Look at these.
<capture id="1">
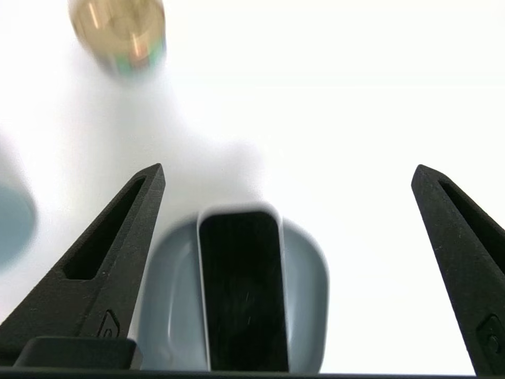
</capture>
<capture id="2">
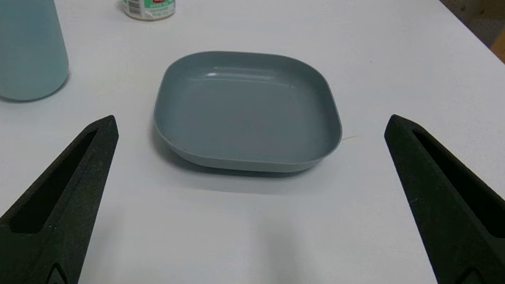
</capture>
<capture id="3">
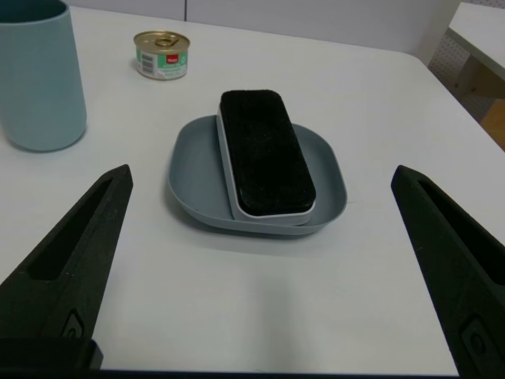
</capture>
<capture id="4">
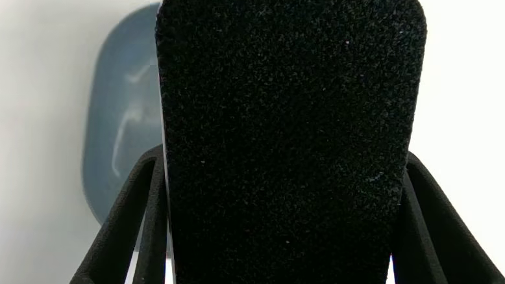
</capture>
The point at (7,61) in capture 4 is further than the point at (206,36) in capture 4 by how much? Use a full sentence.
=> The front-to-back separation from the point at (206,36) in capture 4 back to the point at (7,61) in capture 4 is 14.3 centimetres.
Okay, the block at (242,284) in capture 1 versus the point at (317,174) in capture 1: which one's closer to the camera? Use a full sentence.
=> Between the block at (242,284) in capture 1 and the point at (317,174) in capture 1, the one that comes first in depth is the block at (242,284) in capture 1.
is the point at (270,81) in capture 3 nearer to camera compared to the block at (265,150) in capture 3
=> no
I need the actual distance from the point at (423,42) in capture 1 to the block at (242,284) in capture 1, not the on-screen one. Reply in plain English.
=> Straight-line distance, the point at (423,42) in capture 1 to the block at (242,284) in capture 1: 31.9 centimetres.
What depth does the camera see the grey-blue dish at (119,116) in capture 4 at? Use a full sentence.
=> Relative to the camera, the grey-blue dish at (119,116) in capture 4 sits at a depth of 23.5 centimetres.
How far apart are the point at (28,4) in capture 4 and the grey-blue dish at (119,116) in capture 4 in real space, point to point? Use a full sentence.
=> distance from the point at (28,4) in capture 4 to the grey-blue dish at (119,116) in capture 4 is roughly 7.9 centimetres
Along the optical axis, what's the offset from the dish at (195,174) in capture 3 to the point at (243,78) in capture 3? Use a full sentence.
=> Depth-wise, the point at (243,78) in capture 3 exceeds the dish at (195,174) in capture 3 by 15.7 centimetres.
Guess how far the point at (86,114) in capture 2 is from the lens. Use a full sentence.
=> The distance from the camera to the point at (86,114) in capture 2 is 27.3 centimetres.
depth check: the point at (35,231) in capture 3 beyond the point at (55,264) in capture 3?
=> yes
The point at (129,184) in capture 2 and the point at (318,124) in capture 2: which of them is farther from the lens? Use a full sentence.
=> Of the point at (129,184) in capture 2 and the point at (318,124) in capture 2, the one with the larger depth is the point at (318,124) in capture 2.
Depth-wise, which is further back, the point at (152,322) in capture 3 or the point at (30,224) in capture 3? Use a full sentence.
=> Between the point at (152,322) in capture 3 and the point at (30,224) in capture 3, the object deeper in the scene is the point at (30,224) in capture 3.
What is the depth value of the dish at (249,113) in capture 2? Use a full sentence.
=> Along the camera's viewing axis, the dish at (249,113) in capture 2 is 29.5 centimetres out.
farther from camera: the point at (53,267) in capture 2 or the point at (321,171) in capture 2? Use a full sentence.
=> Between the point at (53,267) in capture 2 and the point at (321,171) in capture 2, the object deeper in the scene is the point at (321,171) in capture 2.
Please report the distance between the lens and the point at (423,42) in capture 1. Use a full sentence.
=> The scene depth at the point at (423,42) in capture 1 is 36.1 centimetres.
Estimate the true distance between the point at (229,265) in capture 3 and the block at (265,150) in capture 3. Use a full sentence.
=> In the real scene, the point at (229,265) in capture 3 and the block at (265,150) in capture 3 are separated by 8.9 centimetres, point to point.
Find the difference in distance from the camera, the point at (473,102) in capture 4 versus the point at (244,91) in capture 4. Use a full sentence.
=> The point at (473,102) in capture 4 sits deeper in the scene than the point at (244,91) in capture 4, by 20.6 centimetres.
